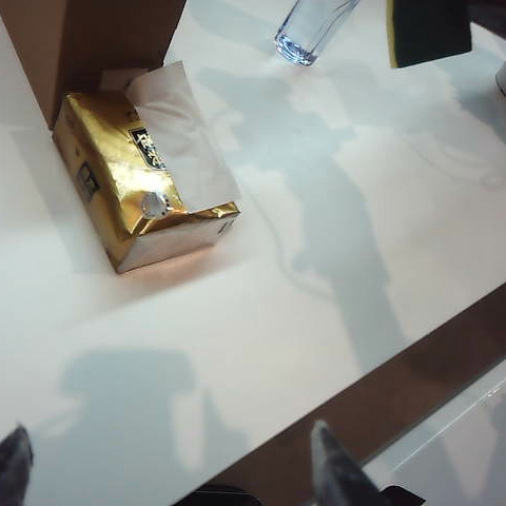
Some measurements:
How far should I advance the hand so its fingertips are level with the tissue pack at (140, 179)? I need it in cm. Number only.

27.1

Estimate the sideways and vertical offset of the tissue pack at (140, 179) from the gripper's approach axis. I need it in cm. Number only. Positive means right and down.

-5.0, 4.4

